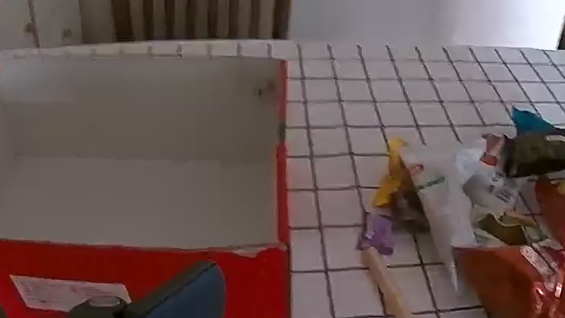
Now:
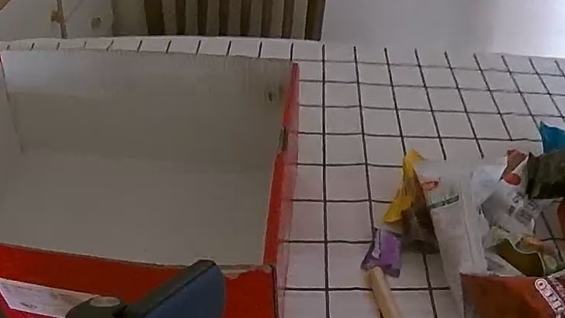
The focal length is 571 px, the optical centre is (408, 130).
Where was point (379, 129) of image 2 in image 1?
[360, 121]
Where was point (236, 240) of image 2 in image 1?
[236, 231]
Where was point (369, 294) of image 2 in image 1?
[367, 272]
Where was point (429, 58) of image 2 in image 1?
[401, 53]
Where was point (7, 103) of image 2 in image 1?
[2, 111]
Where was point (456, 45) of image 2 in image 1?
[423, 40]
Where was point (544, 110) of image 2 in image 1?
[514, 96]
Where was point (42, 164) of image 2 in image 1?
[38, 170]
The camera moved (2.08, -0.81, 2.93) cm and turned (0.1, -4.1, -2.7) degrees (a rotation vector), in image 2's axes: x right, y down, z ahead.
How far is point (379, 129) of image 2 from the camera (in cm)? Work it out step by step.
In image 1: (360, 121)
Lens distortion: small
Without the rotation = (360, 121) rotated by (-0.1, 4.1, 2.7) degrees = (401, 121)
Parallax in x = 401 − 379 = 22 px
Pixels from centre = 401 − 408 = -7 px
Depth = (focal length × move right − pixels from centre × move ahead) / parallax = (571 × 2.08 − (-7) × 2.93) / 22 = (1187.68 − (-20.51)) / 22 = 1208.19 / 22 = 54.9 cm
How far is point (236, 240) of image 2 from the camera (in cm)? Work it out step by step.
In image 1: (236, 231)
Lens distortion: too large to triangulate
Depth by eye ≈ 40.1 cm
